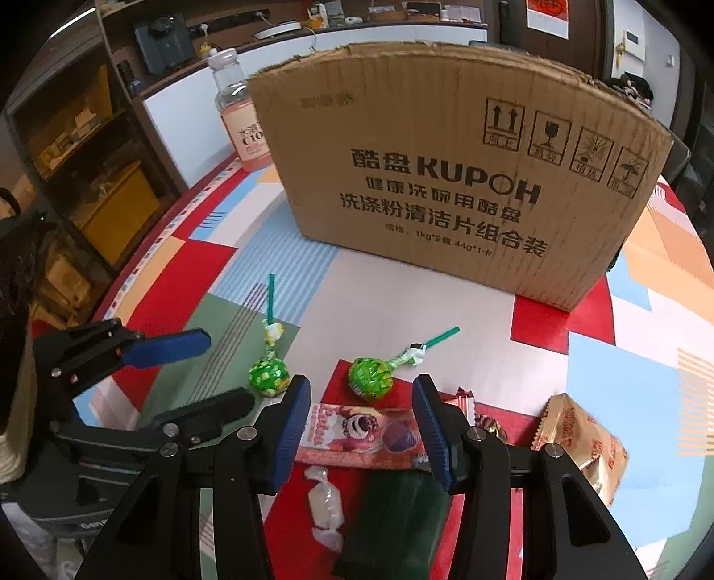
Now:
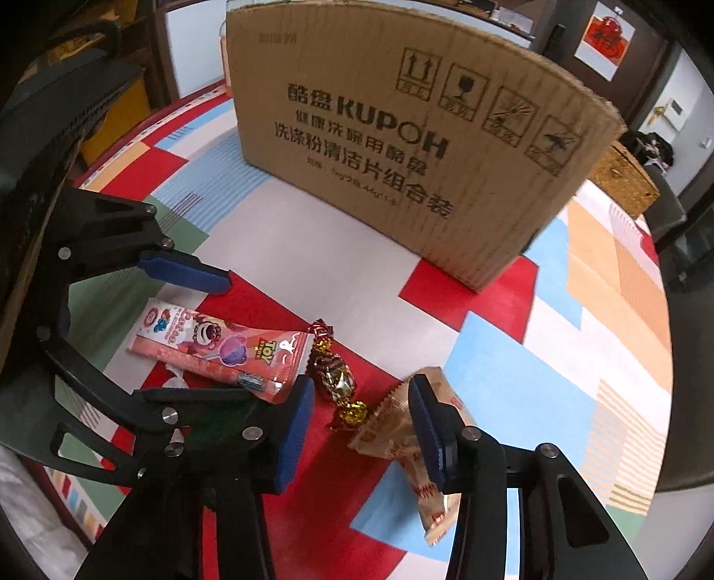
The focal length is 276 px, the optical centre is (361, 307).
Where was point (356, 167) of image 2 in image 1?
[445, 225]
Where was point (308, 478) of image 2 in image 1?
hidden
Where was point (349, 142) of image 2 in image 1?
[435, 202]
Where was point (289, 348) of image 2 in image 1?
hidden
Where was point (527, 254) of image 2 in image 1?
hidden
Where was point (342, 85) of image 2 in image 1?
[421, 145]
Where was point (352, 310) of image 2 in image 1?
[477, 366]
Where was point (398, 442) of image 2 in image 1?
hidden
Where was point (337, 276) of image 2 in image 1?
[451, 337]
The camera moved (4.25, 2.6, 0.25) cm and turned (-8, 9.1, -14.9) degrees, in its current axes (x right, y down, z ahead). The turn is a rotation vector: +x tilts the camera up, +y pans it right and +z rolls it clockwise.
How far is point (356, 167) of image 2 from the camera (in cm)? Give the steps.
Match in image 1: (445, 225)
Lens distortion: too large to triangulate
Depth by eye: about 15.1 cm
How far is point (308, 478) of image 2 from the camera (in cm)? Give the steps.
Match in image 1: hidden, so can't triangulate
Depth by eye: about 12.4 cm
